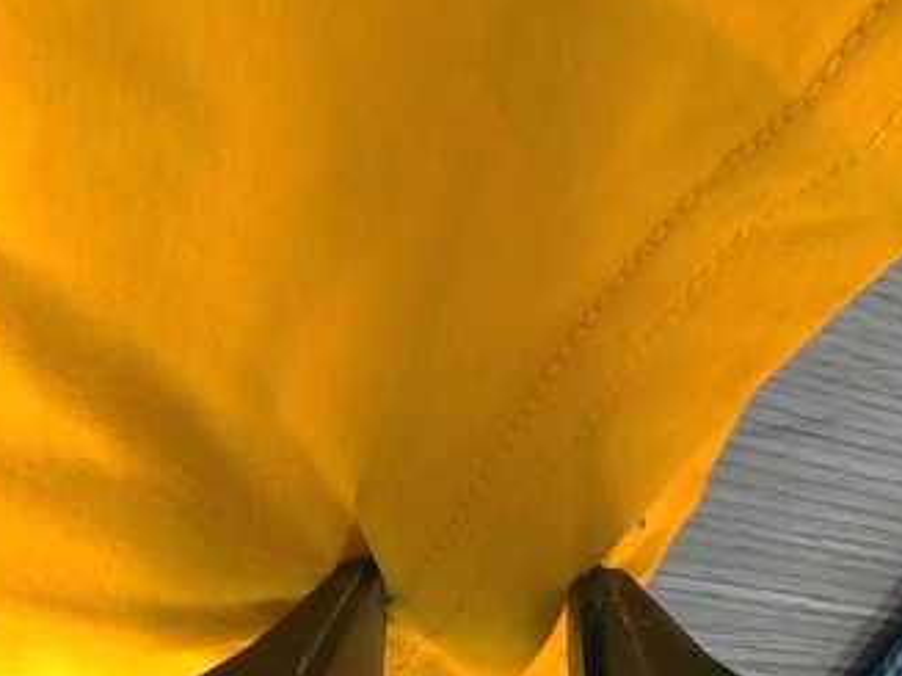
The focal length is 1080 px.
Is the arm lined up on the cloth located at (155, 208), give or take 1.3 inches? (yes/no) no
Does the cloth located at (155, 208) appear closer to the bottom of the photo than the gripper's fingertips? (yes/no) no
